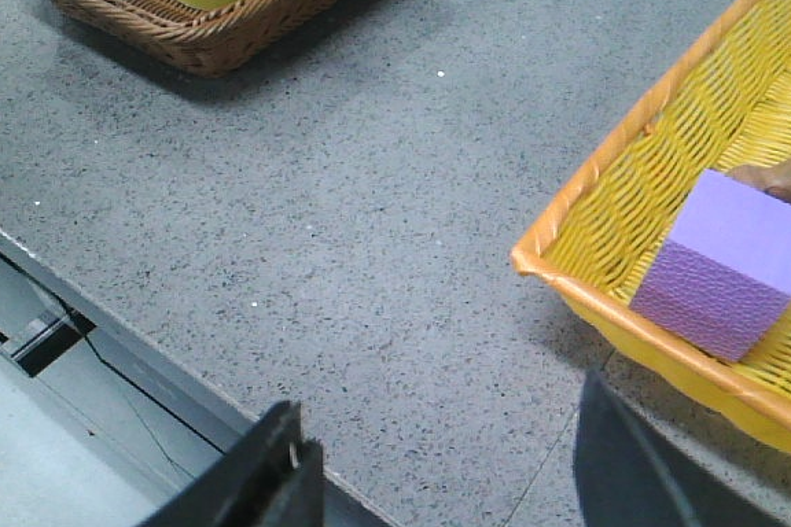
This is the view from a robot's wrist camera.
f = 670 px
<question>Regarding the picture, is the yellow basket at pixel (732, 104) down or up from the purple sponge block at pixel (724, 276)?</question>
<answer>up</answer>
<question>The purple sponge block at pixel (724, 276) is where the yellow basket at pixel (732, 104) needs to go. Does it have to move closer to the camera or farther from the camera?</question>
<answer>closer</answer>
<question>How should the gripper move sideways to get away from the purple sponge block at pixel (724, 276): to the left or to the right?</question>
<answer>left</answer>
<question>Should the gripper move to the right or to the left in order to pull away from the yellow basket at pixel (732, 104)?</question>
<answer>left</answer>
